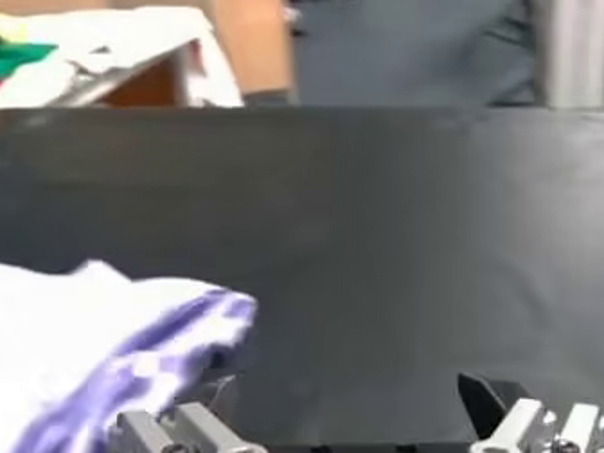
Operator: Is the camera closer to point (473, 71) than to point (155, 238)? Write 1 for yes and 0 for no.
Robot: 0
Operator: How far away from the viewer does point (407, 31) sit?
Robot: Approx. 392.6 cm.
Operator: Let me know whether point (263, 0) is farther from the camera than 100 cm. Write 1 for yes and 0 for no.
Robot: 1
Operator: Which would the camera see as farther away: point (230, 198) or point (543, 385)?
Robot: Point (230, 198).
